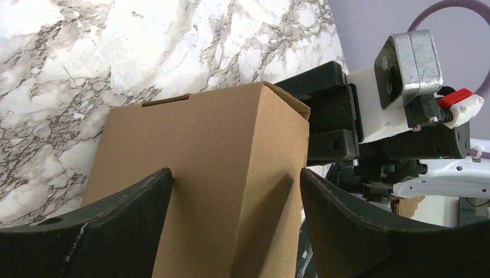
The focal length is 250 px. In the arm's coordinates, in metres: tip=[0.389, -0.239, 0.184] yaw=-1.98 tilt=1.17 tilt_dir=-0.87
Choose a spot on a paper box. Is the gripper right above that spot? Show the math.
Paper box: pixel (227, 134)
Spot straight below the gripper: (235, 173)
Error right in the image: about -0.012 m
Error up in the image: about 0.022 m
Image right, in the arm's axes = (cos(yaw), sin(yaw)) = (cos(-1.98), sin(-1.98)) = (-0.398, -0.917)
Image up, in the arm's axes = (-sin(yaw), cos(yaw)) = (0.917, -0.398)
Move = error right * image right + error up * image up = -0.012 * (-0.398, -0.917) + 0.022 * (0.917, -0.398) = (0.025, 0.002) m
Goal = tip + move = (0.389, -0.239) + (0.025, 0.002) = (0.414, -0.237) m
Length of the move = sqrt(0.025^2 + 0.002^2) = 0.025 m
Lined up (within 0.02 m)? 0.025 >= 0.02, so no
